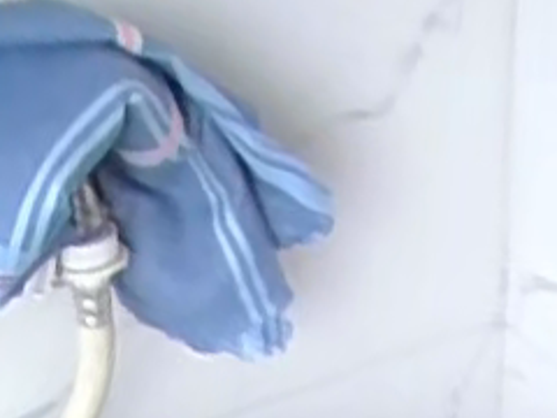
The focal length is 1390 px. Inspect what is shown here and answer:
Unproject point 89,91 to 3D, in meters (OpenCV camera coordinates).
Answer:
(-0.081, -0.051, 0.596)

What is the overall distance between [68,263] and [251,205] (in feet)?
0.320

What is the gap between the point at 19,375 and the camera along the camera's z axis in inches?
30.03

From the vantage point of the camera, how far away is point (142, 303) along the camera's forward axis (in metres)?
0.689

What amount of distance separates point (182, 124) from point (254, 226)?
0.239 ft

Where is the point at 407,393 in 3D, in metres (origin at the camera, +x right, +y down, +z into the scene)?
(0.083, 0.120, 0.920)

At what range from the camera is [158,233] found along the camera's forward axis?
68.6cm

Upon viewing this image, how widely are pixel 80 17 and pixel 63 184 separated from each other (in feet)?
0.301

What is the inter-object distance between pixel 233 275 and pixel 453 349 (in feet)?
0.941

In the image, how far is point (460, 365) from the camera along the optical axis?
0.931m

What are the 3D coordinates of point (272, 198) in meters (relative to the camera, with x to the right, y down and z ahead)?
(-0.003, -0.005, 0.679)

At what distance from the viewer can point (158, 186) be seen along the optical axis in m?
0.679

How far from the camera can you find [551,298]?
87.2 centimetres

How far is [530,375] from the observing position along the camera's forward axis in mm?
927

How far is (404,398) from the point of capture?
92.0cm

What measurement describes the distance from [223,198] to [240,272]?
4.0 cm

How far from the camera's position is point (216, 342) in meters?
0.703
